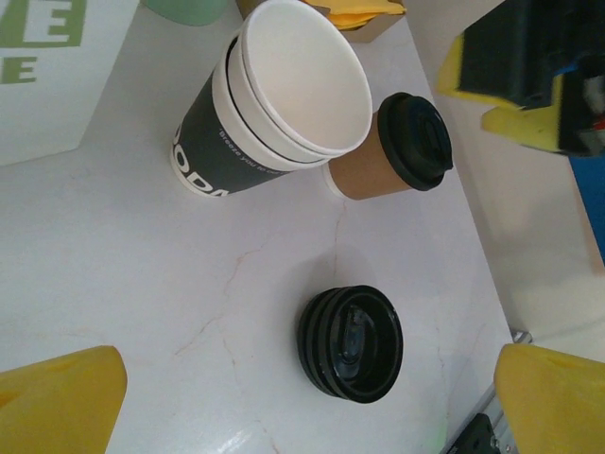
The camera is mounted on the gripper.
Q1. Is there more horizontal room between the white paper bag near <60, 44> and the left edge of the photo than between it and the right edge?
A1. no

Q2. If grasping right here misses the black lid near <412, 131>, should the retry be further to the left or right in the camera view?
A2. right

Q3. In a sideways sweep starting at the far left edge of the camera view, does the gripper line up with the black lid after or before its current spot?
A3. after

